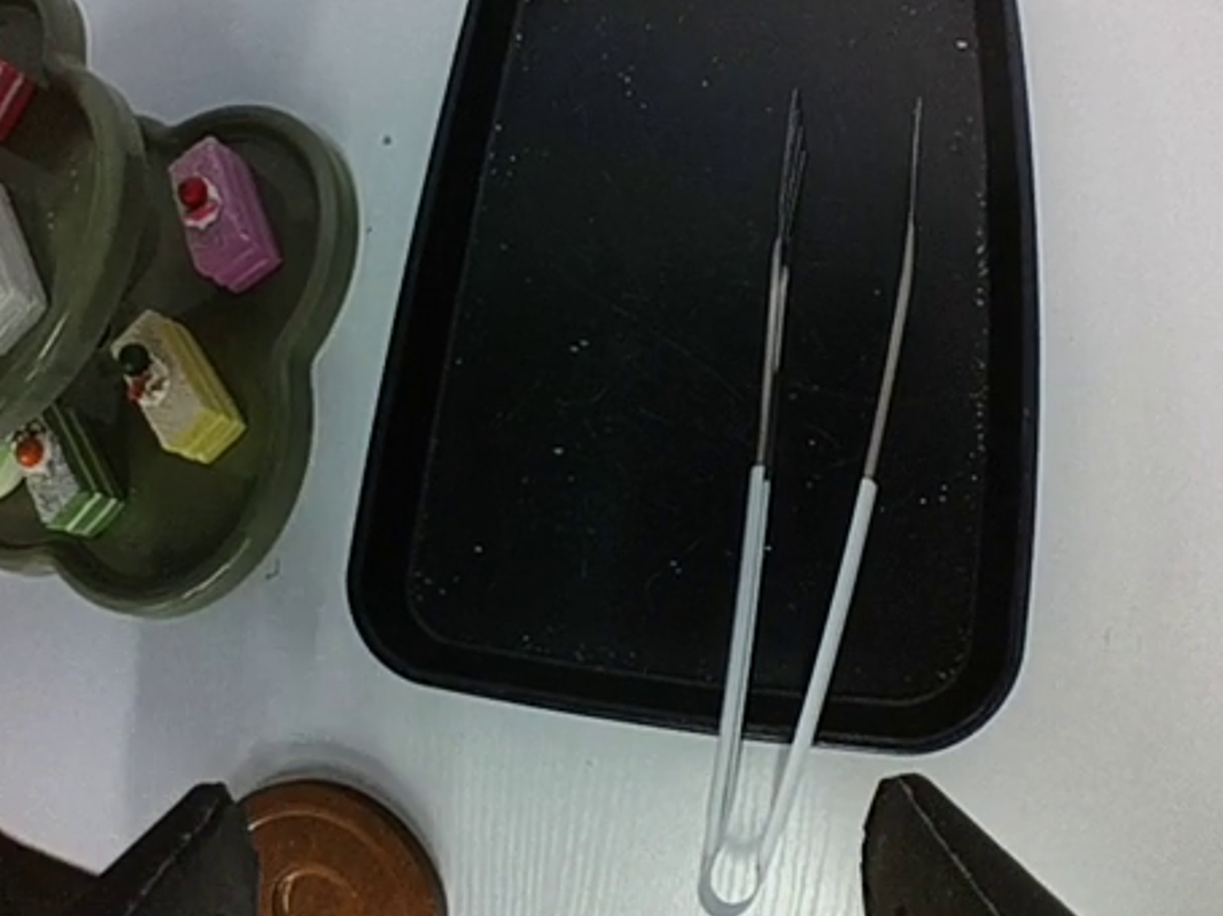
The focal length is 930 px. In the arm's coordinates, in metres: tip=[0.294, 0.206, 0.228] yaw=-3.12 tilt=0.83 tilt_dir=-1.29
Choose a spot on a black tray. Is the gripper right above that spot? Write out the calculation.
Black tray: pixel (532, 257)
Going straight down, the gripper lands at: (735, 728)
Gap right in the image ~ -0.075 m
Gap up in the image ~ 0.187 m
Image right, in the arm's axes = (cos(yaw), sin(yaw)) = (cos(-3.12), sin(-3.12)) = (-1.000, -0.022)
Image up, in the arm's axes = (-sin(yaw), cos(yaw)) = (0.022, -1.000)
Move = gap right * image right + gap up * image up = -0.075 * (-1.000, -0.022) + 0.187 * (0.022, -1.000) = (0.079, -0.185) m
Target = tip + move = (0.294, 0.206) + (0.079, -0.185) = (0.373, 0.021) m
Distance to move = sqrt(0.079**2 + (-0.185)**2) = 0.201 m
Lined up (within 0.02 m)? 0.201 >= 0.02, so no
